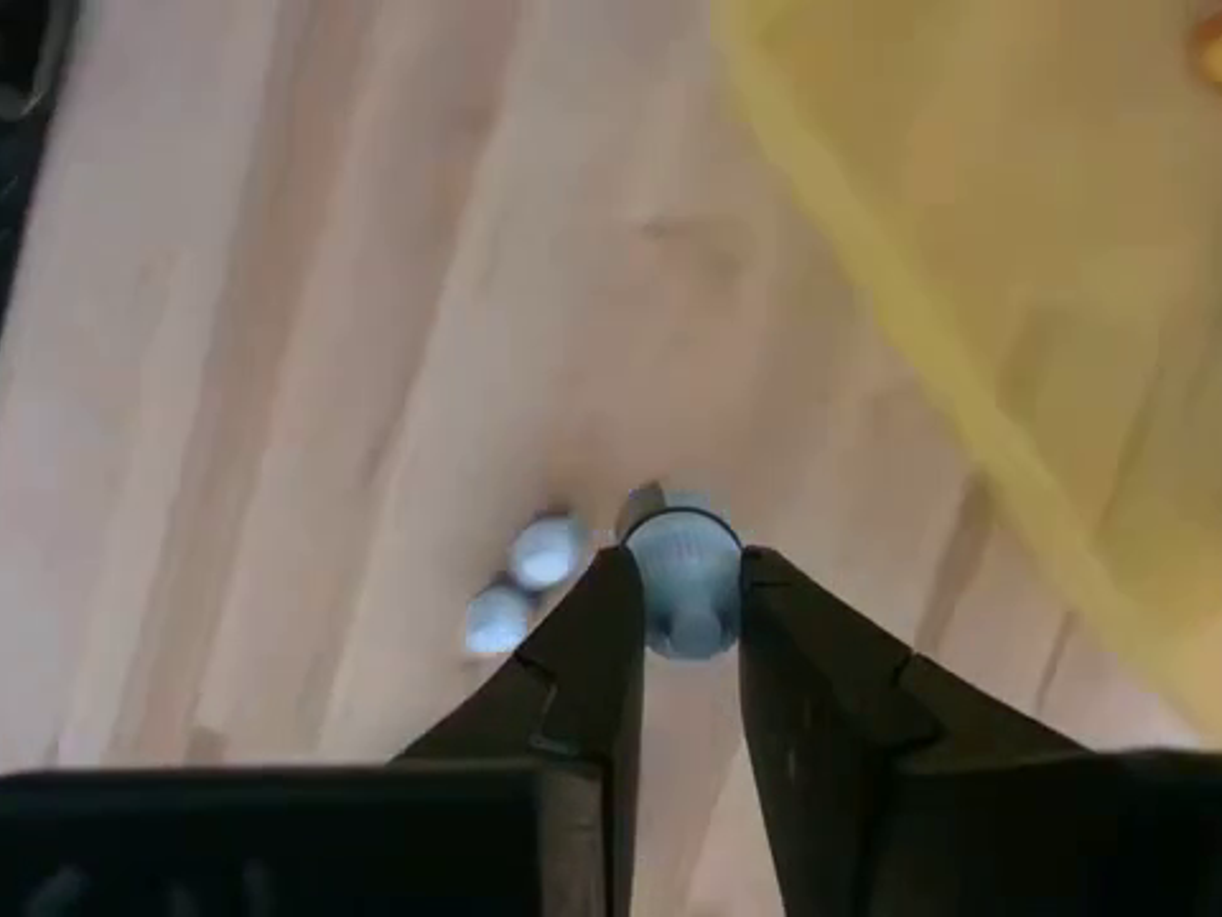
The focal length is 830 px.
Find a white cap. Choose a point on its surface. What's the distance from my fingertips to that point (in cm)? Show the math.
Where the fingertips would meet: pixel (703, 595), depth ≈ 10.9 cm
White cap: pixel (546, 551), depth ≈ 22.9 cm
Forward = object depth - fingertip depth = 22.9 - 10.9 = 12.0 cm
Right of the fingertips ≈ -3.2 cm
Down from the fingertips ≈ 0.8 cm
Distance = sqrt(forward^2 + right^2 + down^2) = sqrt(12.0^2 + (-3.2)^2 + 0.8^2) = 12.4 cm
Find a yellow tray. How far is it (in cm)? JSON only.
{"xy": [1113, 271], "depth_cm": 25.4}
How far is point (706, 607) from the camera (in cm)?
10.4
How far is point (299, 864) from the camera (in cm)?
3.5
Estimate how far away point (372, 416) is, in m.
0.27
